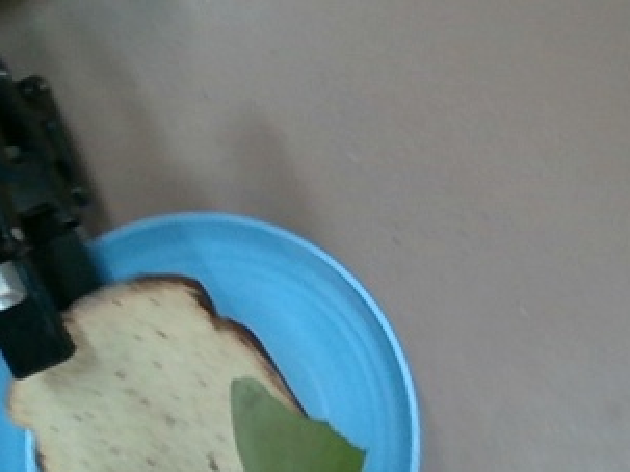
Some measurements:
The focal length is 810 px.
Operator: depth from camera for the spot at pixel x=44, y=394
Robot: About 31 cm
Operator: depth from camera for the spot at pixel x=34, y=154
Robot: About 29 cm
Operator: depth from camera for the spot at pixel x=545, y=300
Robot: About 36 cm
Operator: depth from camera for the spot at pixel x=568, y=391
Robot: About 35 cm
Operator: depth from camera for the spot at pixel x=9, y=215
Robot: About 26 cm
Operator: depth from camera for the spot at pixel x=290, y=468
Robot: About 16 cm
